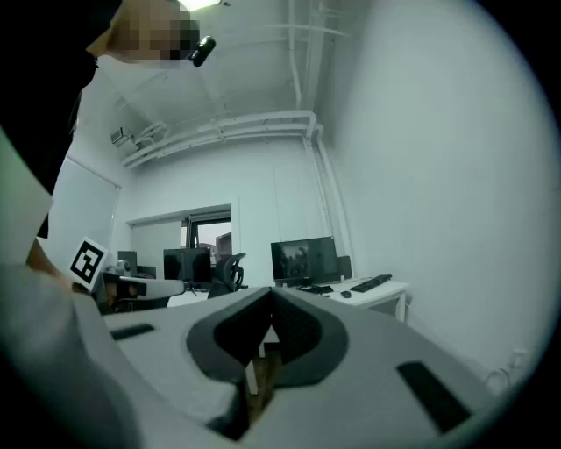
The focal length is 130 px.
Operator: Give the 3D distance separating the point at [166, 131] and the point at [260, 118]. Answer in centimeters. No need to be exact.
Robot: My estimate is 146 cm.
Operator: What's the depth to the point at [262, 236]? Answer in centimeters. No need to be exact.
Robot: Close to 150 cm.
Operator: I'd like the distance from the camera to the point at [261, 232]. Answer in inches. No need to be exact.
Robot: 60 in, roughly.
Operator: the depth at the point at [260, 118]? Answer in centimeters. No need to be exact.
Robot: The depth is 141 cm.
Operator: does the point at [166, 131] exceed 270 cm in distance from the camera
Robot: Nope.
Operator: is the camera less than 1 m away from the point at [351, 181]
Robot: Nope.
